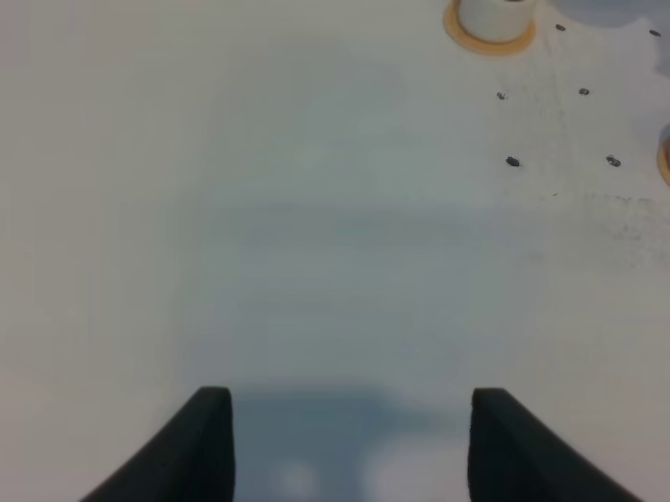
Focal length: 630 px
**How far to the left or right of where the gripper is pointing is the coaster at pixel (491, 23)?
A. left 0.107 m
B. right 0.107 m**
B

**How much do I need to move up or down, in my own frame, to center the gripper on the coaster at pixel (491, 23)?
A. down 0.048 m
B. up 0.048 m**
B

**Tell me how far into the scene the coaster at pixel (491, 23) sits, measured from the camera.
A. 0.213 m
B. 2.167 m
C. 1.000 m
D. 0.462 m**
D

